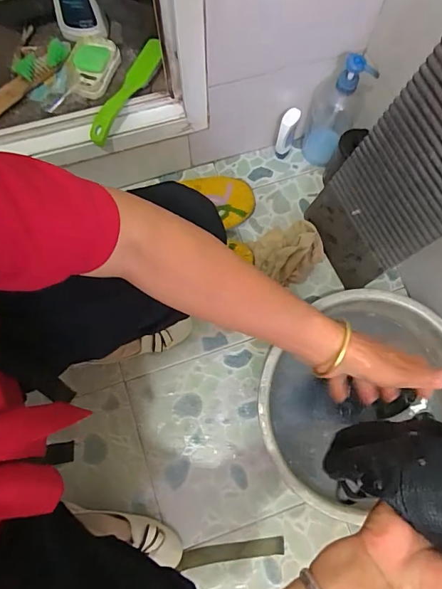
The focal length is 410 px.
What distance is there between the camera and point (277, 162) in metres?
0.885

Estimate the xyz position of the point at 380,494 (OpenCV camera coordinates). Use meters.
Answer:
(0.117, 0.146, 0.305)

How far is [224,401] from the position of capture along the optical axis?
77.7cm

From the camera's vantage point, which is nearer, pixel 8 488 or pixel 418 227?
pixel 8 488

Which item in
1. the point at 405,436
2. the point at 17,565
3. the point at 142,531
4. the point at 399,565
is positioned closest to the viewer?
the point at 399,565

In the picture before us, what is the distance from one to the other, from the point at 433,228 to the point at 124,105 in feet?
1.824

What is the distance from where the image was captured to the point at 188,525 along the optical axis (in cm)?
72.1

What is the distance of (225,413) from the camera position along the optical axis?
2.524 ft

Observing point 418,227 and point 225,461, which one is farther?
point 225,461

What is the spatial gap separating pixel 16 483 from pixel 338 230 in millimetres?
645

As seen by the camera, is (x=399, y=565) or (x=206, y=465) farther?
(x=206, y=465)

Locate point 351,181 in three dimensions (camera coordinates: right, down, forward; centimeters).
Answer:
(22.2, -19.2, 68.5)

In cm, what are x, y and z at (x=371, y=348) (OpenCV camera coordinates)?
(13.8, 4.9, 37.6)

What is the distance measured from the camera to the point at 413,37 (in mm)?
646

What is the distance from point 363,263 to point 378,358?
0.398 meters

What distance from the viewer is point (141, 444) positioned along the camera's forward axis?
760 millimetres

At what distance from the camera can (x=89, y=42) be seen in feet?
2.536

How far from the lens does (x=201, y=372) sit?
788mm

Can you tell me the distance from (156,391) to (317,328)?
48.4cm

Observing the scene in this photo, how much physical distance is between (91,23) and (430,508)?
2.892 ft

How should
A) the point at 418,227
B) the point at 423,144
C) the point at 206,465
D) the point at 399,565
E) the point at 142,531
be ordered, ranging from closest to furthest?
1. the point at 399,565
2. the point at 423,144
3. the point at 418,227
4. the point at 142,531
5. the point at 206,465

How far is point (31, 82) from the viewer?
2.472ft

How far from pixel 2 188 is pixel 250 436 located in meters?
0.627
